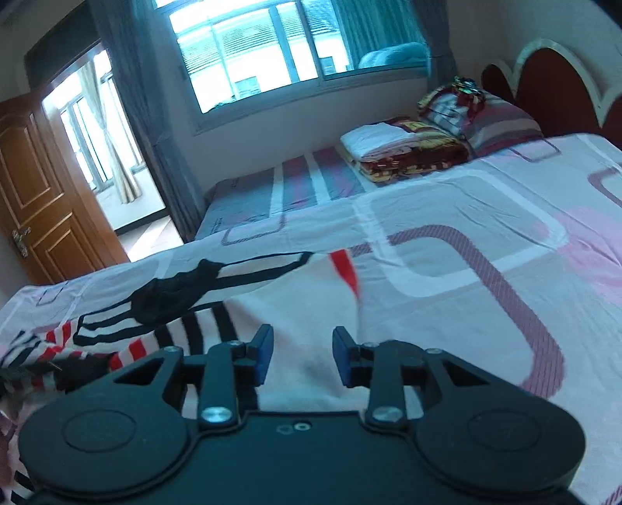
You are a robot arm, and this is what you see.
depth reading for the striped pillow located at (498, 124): 1.02 m
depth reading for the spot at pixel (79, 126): 2.53 m
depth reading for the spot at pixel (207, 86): 1.58 m
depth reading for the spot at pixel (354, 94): 1.61 m
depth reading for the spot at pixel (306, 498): 0.04 m
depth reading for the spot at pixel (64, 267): 1.50 m
